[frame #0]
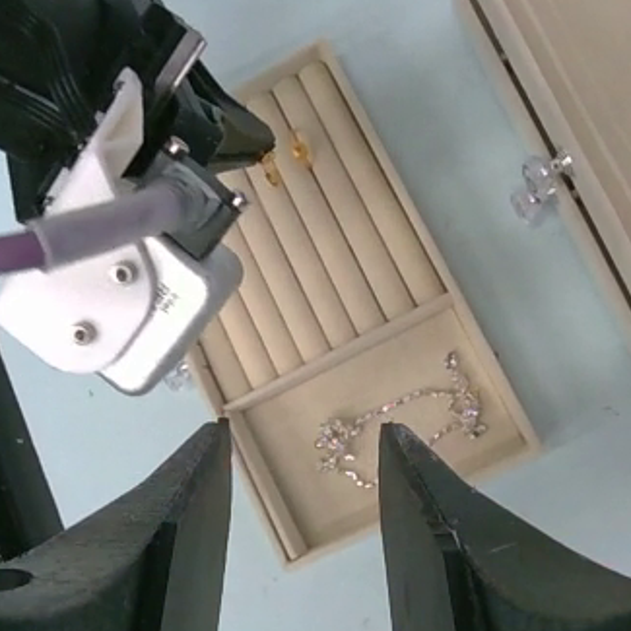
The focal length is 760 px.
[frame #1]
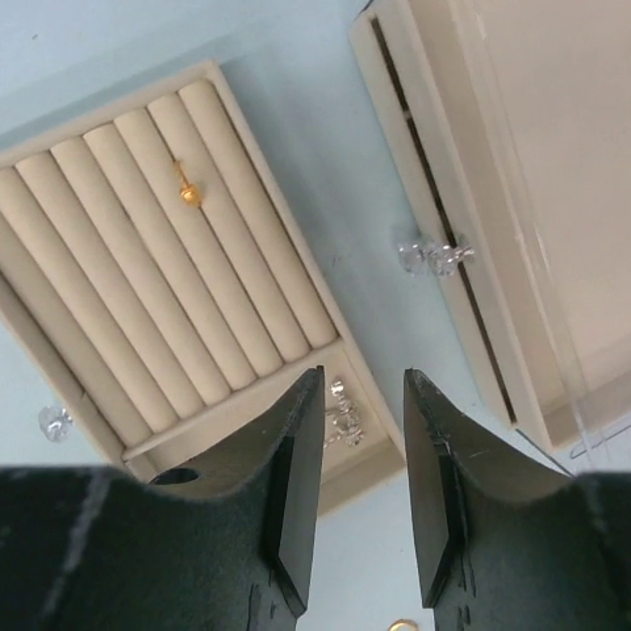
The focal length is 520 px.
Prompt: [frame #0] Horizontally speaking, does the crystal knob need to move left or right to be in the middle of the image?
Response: left

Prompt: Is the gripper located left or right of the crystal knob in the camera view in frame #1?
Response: left

